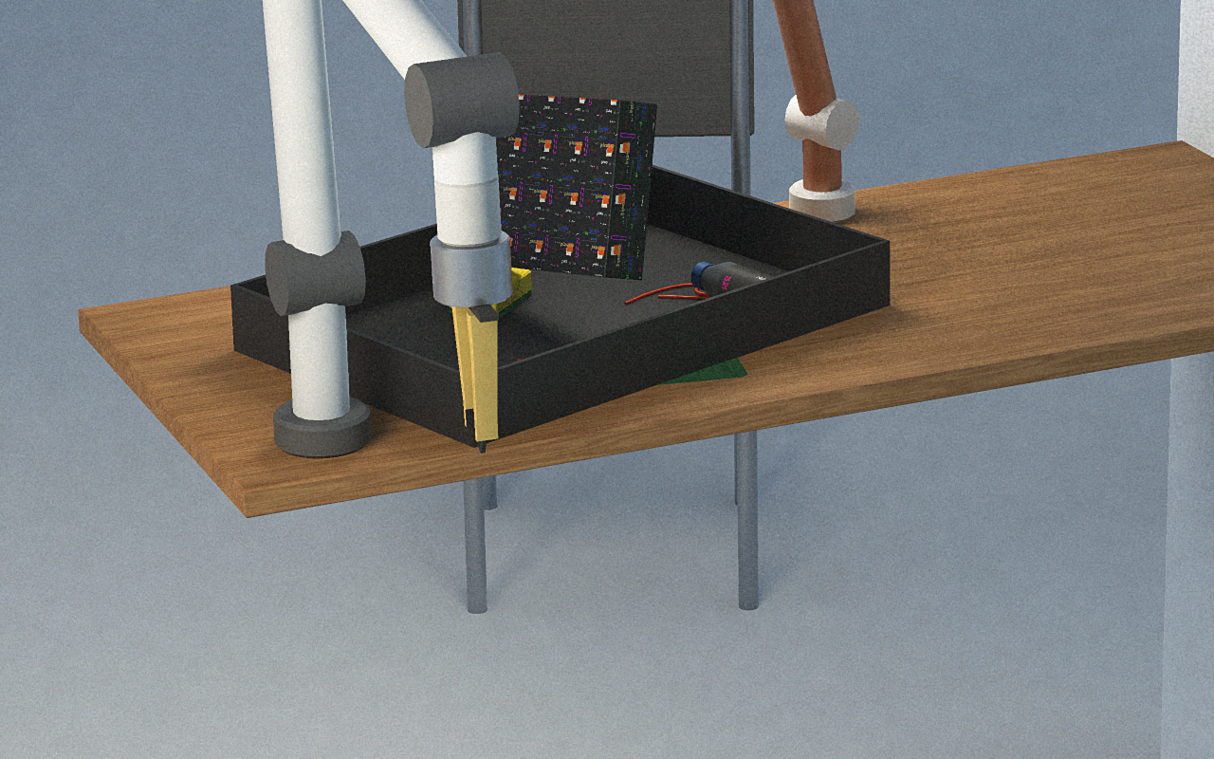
> Camera-to-box at (578, 185) range?
around 4.70 metres
> What is the direct line distance between the box at (578, 185) and pixel (9, 506)?
around 2.09 metres
> Is it pixel (433, 407) or pixel (512, 109) that's farther from the camera?
pixel (433, 407)
> Of pixel (9, 506) and pixel (649, 257), which one is farther from the camera?
pixel (9, 506)
